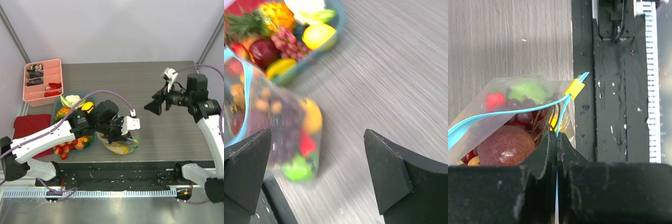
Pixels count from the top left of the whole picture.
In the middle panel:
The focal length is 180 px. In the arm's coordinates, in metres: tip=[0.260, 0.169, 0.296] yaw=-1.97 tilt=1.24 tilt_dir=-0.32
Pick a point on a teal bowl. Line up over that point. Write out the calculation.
Teal bowl: pixel (339, 17)
Where the gripper would land: (346, 162)
Error right in the image ≈ 0.003 m
Error up in the image ≈ 0.337 m
Image right, in the arm's axes = (cos(yaw), sin(yaw)) = (cos(-1.97), sin(-1.97)) = (-0.389, -0.921)
Image up, in the arm's axes = (-sin(yaw), cos(yaw)) = (0.921, -0.389)
Move = error right * image right + error up * image up = 0.003 * (-0.389, -0.921) + 0.337 * (0.921, -0.389) = (0.309, -0.134) m
Target = tip + move = (0.260, 0.169) + (0.309, -0.134) = (0.569, 0.035) m
Distance to move = sqrt(0.309^2 + (-0.134)^2) = 0.337 m
Already lined up (within 0.02 m)? 0.337 >= 0.02, so no
